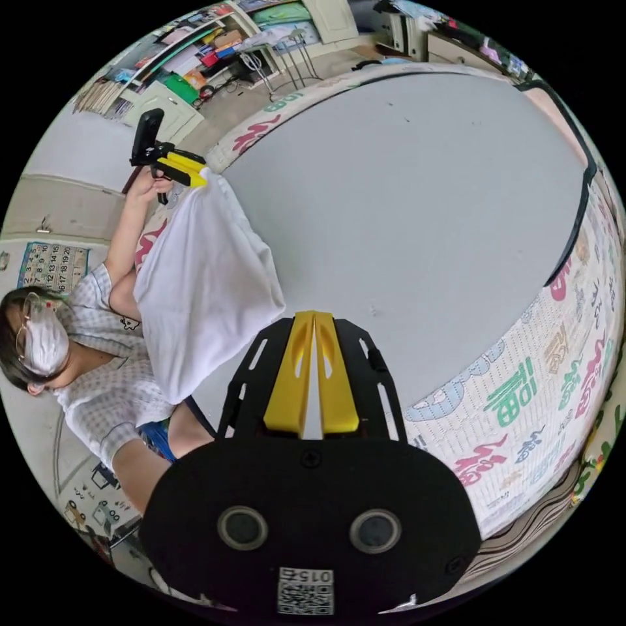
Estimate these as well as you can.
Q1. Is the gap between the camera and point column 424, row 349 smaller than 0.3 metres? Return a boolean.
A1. True

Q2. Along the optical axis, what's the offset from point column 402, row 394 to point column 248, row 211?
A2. Roughly 0.034 metres farther from the camera.

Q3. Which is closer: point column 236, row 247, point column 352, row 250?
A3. Point column 352, row 250 is the nearer one.

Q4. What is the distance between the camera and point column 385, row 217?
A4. Roughly 0.208 metres from the viewpoint.

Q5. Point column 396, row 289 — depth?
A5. Looks like 0.214 metres.

